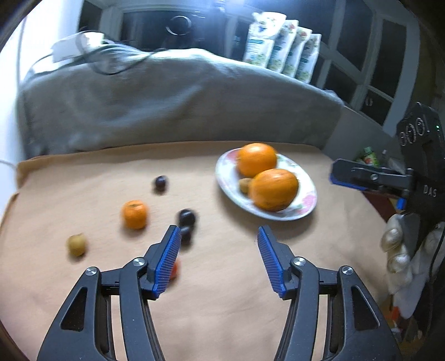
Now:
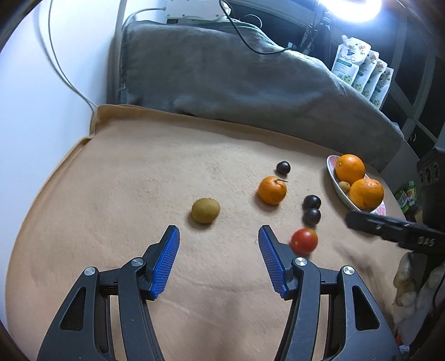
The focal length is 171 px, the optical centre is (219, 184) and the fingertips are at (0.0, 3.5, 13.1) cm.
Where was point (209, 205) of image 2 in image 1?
[73, 241]
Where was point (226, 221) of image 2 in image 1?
[96, 251]
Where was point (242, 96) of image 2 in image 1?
[114, 121]
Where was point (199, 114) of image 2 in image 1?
[89, 148]
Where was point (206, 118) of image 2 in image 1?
[95, 150]
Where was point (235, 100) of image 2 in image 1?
[108, 127]
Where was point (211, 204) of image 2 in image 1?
[74, 240]
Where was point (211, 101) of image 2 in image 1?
[93, 134]
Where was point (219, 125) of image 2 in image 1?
[107, 154]
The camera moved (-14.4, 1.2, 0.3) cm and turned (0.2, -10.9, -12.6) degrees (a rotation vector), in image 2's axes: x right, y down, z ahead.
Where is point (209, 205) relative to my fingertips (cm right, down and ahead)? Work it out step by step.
Same point in image 1: (73, 241)
Lens distortion: too large to triangulate
Depth by eye ~ 17.0 cm
Right of the camera = (x - centre x) * depth / focal length = (209 - 219) * 17.0 / 171 = -1.0 cm
Down from the camera = (y - centre y) * depth / focal length = (205 - 184) * 17.0 / 171 = 2.1 cm
Offset = (right, down, depth) - fingertips = (-1.0, 2.1, 17.0) - (0.0, 3.5, 13.1) = (-1.0, -1.4, 3.9) cm
Would the fingertips close on that exact spot? no
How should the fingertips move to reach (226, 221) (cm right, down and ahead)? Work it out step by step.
Same point in image 1: (96, 251)
Lens distortion: too large to triangulate
Depth by eye ~ 18.4 cm
Right of the camera = (x - centre x) * depth / focal length = (226 - 219) * 18.4 / 171 = 0.8 cm
Down from the camera = (y - centre y) * depth / focal length = (221 - 184) * 18.4 / 171 = 4.0 cm
Offset = (right, down, depth) - fingertips = (0.8, 4.0, 18.4) - (0.0, 3.5, 13.1) = (0.8, 0.5, 5.3) cm
Would the fingertips close on that exact spot? no
